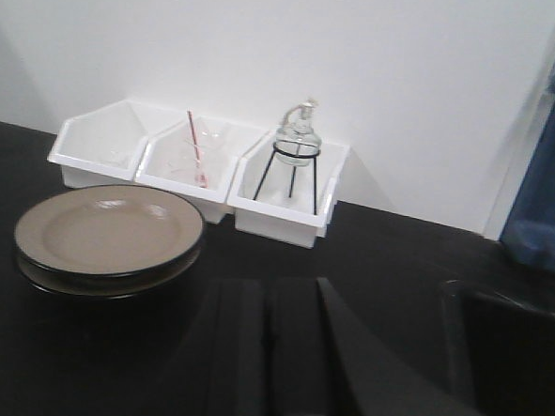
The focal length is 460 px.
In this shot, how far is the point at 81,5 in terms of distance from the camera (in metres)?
0.893

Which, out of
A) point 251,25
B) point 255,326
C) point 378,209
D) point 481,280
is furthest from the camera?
point 378,209

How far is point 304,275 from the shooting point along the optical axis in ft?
2.187

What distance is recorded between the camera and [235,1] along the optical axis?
0.815m

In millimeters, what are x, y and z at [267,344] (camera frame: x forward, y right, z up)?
(93, -2, -27)

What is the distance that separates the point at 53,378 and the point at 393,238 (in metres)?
0.553

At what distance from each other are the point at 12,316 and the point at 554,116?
2.637 feet

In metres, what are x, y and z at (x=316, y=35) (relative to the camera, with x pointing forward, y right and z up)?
(0.803, 0.069, 0.301)

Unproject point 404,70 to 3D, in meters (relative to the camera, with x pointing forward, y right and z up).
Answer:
(0.790, 0.215, 0.233)

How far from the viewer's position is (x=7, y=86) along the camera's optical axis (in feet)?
3.337

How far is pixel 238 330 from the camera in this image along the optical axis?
95 millimetres

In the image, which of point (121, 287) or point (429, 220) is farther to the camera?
point (429, 220)

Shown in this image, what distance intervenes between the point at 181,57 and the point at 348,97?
32.9 centimetres

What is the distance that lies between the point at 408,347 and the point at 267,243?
0.860ft

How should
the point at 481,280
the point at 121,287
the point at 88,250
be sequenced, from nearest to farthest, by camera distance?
the point at 121,287 < the point at 88,250 < the point at 481,280

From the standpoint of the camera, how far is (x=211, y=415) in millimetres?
72

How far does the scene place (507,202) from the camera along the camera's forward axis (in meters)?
0.822

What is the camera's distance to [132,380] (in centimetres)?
46.8

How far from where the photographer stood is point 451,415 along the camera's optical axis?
0.067 meters

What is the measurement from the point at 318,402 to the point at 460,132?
2.648 ft

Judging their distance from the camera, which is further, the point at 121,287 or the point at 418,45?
the point at 418,45

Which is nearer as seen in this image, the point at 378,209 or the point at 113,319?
the point at 113,319

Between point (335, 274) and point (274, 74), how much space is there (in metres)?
0.393
